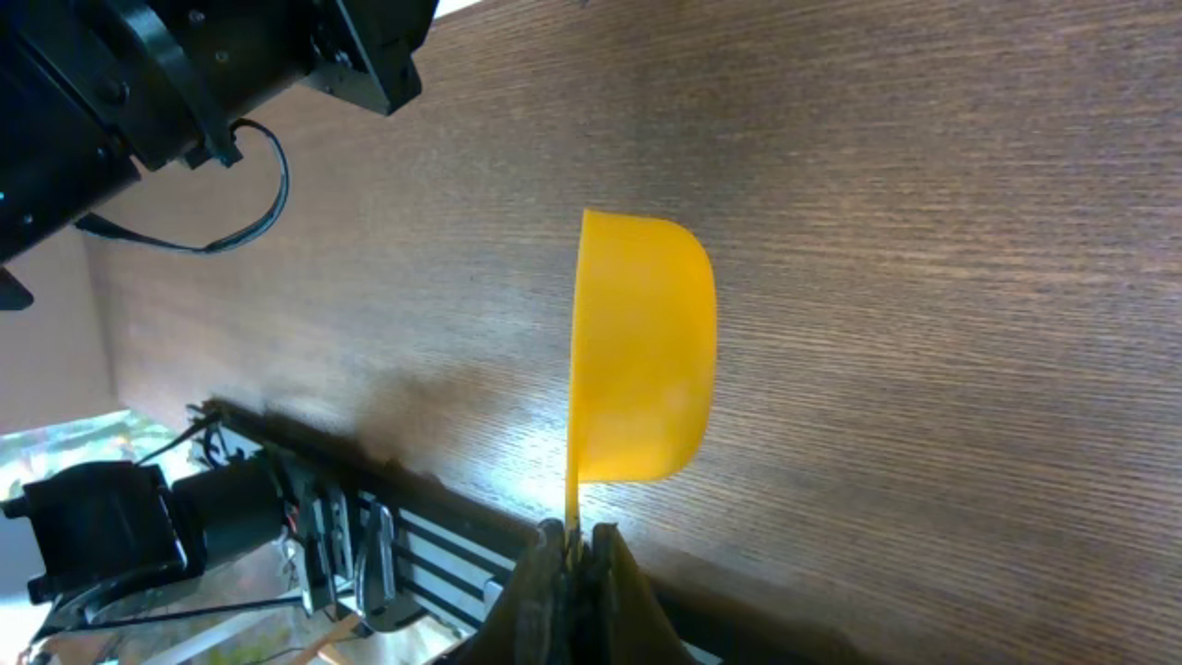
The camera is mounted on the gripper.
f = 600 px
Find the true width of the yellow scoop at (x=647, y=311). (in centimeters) 2.5
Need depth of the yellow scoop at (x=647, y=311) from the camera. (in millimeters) 100
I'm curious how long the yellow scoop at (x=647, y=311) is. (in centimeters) 4.6
